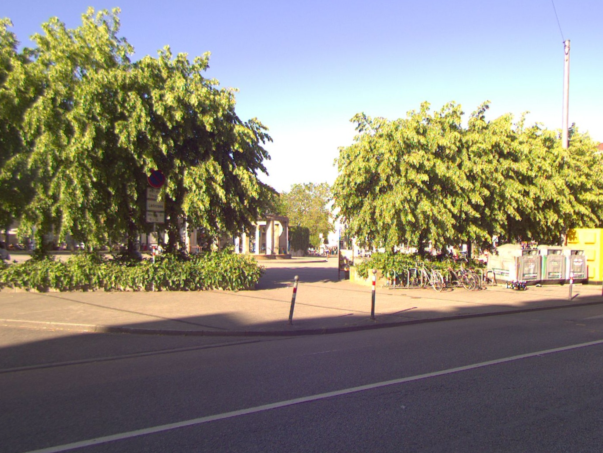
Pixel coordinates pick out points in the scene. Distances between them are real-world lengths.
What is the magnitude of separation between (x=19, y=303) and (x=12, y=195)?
372 cm

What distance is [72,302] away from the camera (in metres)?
10.5

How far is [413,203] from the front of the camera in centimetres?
1580

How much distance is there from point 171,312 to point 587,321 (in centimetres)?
895

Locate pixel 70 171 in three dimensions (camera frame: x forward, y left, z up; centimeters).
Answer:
(1163, 607, 138)

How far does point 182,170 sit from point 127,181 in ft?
5.21

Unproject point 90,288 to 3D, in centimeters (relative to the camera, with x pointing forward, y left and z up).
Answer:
(1318, 636, -180)

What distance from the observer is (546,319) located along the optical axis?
9.15 metres

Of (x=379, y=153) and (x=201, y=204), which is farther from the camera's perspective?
(x=379, y=153)

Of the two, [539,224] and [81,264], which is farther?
[539,224]

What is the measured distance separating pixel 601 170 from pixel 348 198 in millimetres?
13014

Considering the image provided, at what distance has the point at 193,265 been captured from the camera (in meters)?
14.0

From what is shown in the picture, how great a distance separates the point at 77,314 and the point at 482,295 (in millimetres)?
11066

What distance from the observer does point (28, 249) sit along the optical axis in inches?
542

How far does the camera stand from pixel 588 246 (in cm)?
1917

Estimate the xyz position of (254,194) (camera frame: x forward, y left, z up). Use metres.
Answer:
(14.15, 1.51, 0.99)

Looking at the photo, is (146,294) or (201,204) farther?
(201,204)

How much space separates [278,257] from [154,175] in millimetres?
19549

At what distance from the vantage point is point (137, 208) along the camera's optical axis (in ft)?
45.6

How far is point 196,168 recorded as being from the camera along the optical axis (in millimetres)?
13488

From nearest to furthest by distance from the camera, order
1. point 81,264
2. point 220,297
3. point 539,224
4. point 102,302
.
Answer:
point 102,302 < point 220,297 < point 81,264 < point 539,224

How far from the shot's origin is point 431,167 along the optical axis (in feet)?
51.3

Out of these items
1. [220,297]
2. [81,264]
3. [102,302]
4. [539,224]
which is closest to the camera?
[102,302]
